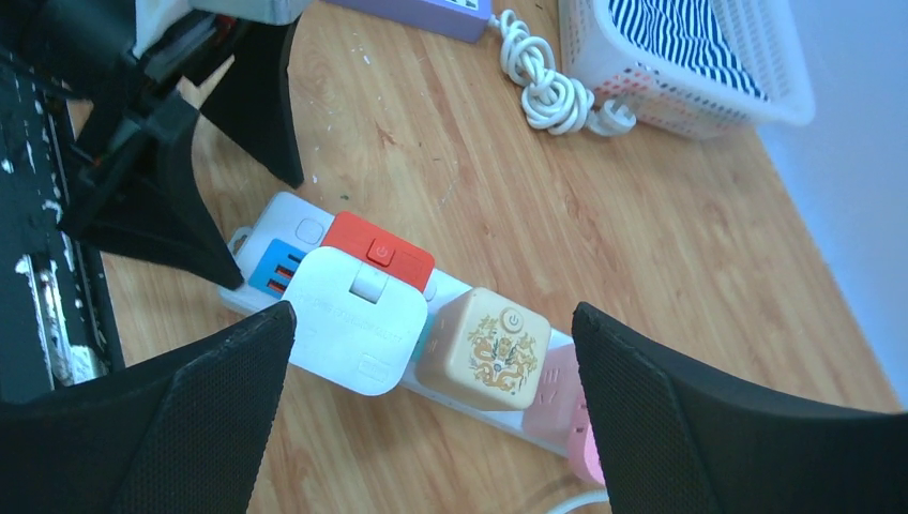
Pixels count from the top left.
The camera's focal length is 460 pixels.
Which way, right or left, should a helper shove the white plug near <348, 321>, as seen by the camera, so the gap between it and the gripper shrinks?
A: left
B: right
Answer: B
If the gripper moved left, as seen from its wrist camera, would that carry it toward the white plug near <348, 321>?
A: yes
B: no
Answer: A
